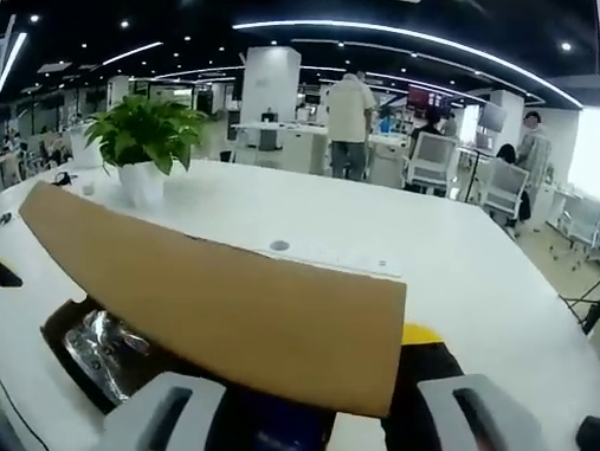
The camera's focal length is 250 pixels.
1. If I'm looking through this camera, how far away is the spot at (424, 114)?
259.6 centimetres.
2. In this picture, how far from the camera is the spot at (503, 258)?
49.6 centimetres.
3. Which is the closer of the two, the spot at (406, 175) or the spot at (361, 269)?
The spot at (361, 269).
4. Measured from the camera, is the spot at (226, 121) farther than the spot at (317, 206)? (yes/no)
Yes.
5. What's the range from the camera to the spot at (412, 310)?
35.1 centimetres.
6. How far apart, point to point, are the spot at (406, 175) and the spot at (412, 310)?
233.3 centimetres.
